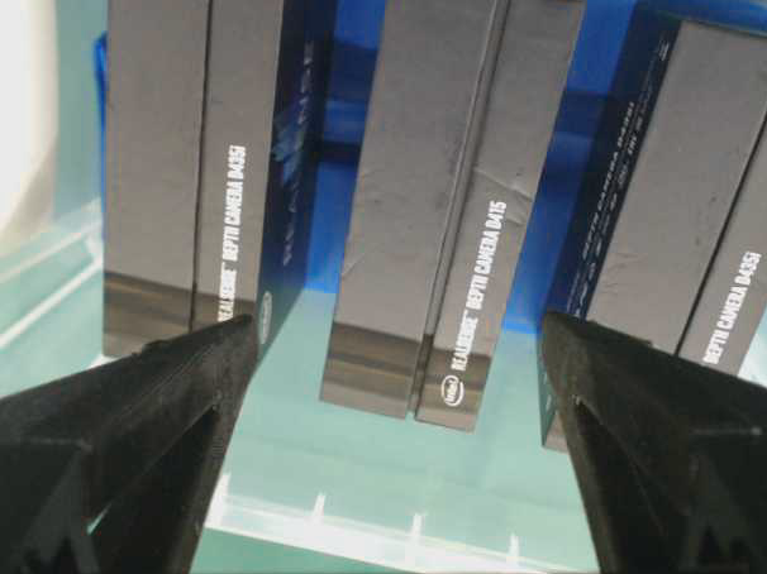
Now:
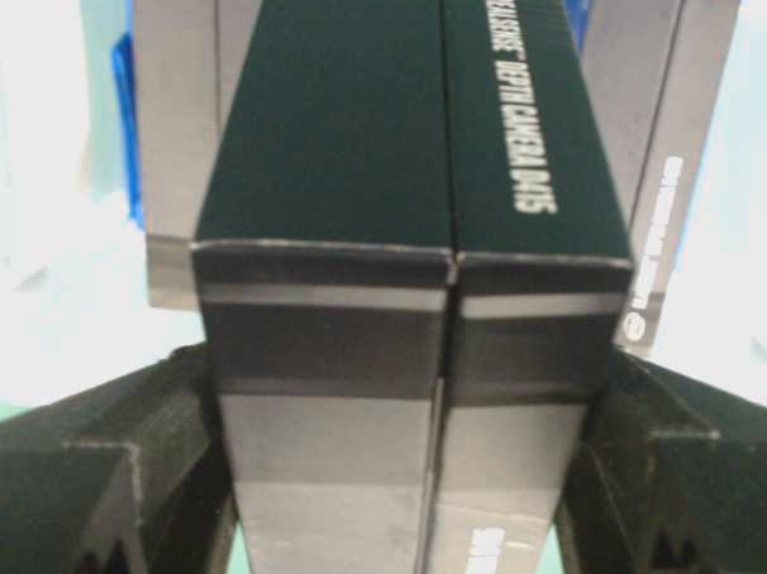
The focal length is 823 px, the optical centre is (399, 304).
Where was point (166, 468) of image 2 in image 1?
on the gripper
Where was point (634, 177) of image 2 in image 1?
[699, 270]
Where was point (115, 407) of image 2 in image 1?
on the gripper
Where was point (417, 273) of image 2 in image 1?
out of view
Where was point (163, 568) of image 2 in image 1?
on the gripper
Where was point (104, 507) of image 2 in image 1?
on the gripper
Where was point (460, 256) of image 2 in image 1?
out of view
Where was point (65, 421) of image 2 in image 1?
on the gripper
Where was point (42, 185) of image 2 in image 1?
out of view
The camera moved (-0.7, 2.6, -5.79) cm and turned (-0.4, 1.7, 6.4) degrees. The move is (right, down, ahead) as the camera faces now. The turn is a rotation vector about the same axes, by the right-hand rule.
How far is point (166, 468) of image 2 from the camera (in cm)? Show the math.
In image 1: it moves with the camera, so can't triangulate
Depth by eye ~ 10.5 cm
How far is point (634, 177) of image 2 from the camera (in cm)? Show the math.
In image 1: (699, 270)
Lens distortion: small
With the camera's turn undone = (699, 270) rotated by (0.4, -1.7, -6.4) degrees = (666, 233)
Parallax in y = 233 - 177 = 56 px
Pixels from centre = 233 - 304 = -71 px
Depth = (focal length * move down - pixels from centre * move ahead) / parallax = (823 * 2.6 - (-71) * (-5.79)) / 56 = (2139.8 - 411.09) / 56 = 1728.71 / 56 = 30.9 cm
